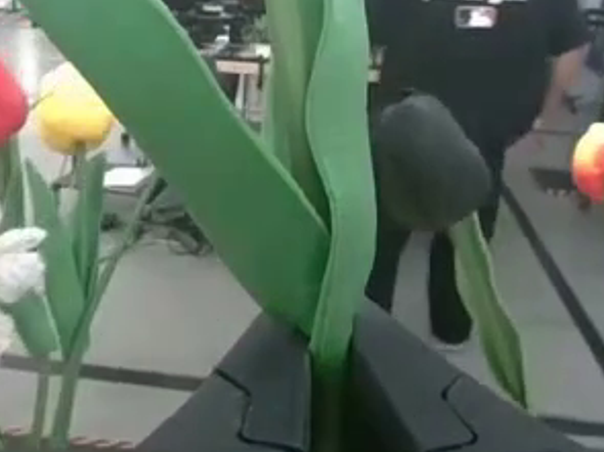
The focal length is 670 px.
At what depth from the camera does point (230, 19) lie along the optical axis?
307.5cm

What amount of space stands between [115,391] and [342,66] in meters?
2.140

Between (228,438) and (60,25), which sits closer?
(228,438)

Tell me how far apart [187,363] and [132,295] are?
503mm

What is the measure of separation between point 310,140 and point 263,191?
10 mm

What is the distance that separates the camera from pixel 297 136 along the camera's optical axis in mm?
95

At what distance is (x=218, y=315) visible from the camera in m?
2.522

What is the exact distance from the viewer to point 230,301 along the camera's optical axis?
8.606ft

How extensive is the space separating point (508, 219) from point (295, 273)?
3696 millimetres

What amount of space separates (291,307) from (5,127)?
0.210 metres

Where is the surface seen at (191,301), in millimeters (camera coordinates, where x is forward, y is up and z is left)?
(2598, -296, 440)

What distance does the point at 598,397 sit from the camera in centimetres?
227.0

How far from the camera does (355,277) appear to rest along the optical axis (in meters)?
0.092

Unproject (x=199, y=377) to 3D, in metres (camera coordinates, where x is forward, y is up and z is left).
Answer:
(2.178, -0.495, 0.340)

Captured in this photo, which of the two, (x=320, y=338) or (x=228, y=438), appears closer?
(x=228, y=438)

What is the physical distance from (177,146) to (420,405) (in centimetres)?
4.6

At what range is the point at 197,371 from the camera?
7.214 ft

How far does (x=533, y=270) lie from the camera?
121.48 inches

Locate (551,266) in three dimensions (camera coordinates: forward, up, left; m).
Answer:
(3.139, -0.184, -1.134)

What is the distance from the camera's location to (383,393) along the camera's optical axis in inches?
2.83
